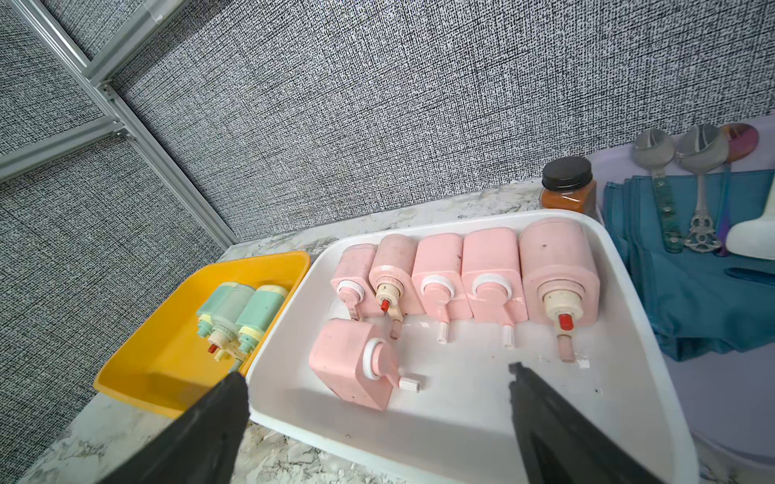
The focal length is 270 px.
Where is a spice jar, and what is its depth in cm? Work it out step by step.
Pixel: (569, 192)
Endpoints: (568, 209), (571, 156)
Size in the image = sqrt((571 - 568)**2 + (209 - 156)**2) = 53 px
Real size ~ 5.4 cm
Depth = focal length * real size / size in the image = 270 * 5.4 / 53 = 27.5 cm
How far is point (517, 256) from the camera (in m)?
0.27
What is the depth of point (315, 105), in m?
0.56
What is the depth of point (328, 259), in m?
0.43
